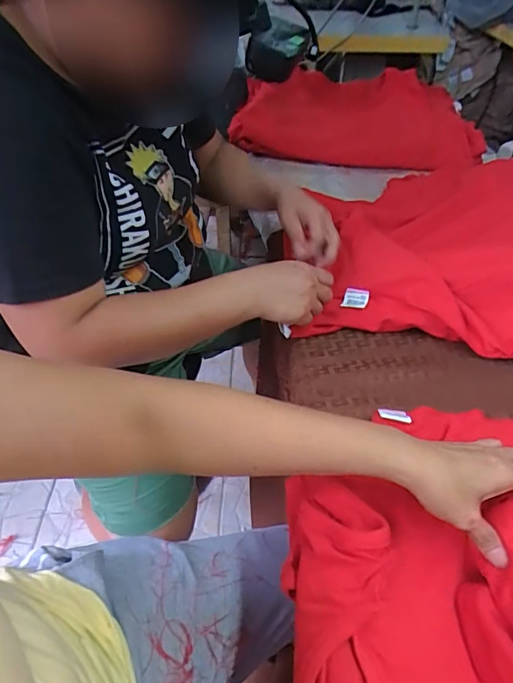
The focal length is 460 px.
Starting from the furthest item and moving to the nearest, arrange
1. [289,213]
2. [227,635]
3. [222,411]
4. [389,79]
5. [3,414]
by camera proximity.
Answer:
[389,79], [289,213], [227,635], [222,411], [3,414]

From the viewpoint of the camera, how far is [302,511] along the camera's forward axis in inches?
16.74

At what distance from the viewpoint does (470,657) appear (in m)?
0.376

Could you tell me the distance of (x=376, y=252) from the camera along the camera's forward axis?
0.678 m

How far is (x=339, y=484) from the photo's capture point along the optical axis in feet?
1.470

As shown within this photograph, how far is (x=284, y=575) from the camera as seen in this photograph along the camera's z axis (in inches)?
16.54

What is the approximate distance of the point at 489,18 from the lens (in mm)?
1382

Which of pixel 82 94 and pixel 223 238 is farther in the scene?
pixel 223 238

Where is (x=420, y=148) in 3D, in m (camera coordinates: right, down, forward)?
(0.333, -0.391, 0.928)

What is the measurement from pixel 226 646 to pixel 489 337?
0.487 meters

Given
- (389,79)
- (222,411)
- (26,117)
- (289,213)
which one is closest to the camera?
(222,411)

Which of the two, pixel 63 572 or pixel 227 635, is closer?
pixel 63 572

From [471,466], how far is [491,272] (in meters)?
0.322

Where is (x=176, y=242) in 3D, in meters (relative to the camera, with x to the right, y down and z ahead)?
(-0.112, -0.138, 0.640)

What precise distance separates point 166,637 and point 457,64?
1759 mm

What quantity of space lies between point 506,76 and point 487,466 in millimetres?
1688

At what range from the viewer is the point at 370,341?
2.006 ft

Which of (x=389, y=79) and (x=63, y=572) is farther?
(x=389, y=79)

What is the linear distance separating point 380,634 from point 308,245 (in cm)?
45.2

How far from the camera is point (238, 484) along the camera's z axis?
3.774 ft

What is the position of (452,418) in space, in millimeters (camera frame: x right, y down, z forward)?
(227, 90, 529)

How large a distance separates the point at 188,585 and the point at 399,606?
0.809 feet

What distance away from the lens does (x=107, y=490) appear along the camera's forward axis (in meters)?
0.663
